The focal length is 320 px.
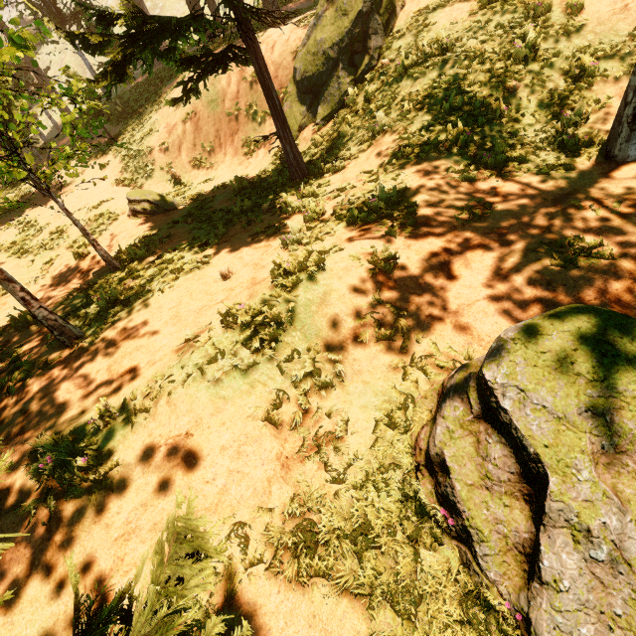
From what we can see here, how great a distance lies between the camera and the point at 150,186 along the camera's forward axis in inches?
636

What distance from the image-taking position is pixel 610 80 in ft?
26.5

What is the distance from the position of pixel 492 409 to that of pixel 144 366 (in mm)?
5454

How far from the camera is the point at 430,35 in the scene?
10492 millimetres

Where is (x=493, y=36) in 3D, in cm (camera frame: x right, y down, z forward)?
(505, -812, 916)

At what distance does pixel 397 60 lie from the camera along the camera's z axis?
10.4 meters

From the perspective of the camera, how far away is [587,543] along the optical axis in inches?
90.3

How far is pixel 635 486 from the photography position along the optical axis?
239 cm

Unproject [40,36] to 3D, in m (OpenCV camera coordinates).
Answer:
(-4.51, -4.58, 5.17)

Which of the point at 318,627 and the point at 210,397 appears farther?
the point at 210,397

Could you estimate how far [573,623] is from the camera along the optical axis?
7.34 feet

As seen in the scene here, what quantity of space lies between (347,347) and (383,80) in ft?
35.9

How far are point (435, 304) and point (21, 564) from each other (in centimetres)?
636

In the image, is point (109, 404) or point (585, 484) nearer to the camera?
point (585, 484)

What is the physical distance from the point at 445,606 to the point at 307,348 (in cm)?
315

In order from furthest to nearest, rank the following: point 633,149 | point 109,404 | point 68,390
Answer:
1. point 633,149
2. point 68,390
3. point 109,404

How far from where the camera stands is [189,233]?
1010cm

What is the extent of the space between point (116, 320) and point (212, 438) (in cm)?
462

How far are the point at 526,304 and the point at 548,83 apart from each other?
774 cm

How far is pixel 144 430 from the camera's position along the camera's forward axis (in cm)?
456

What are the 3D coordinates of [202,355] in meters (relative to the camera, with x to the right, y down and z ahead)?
(-1.88, 0.60, 5.16)

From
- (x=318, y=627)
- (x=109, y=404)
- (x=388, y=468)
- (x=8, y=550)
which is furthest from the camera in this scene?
(x=109, y=404)

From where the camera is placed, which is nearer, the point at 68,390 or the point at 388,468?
the point at 388,468
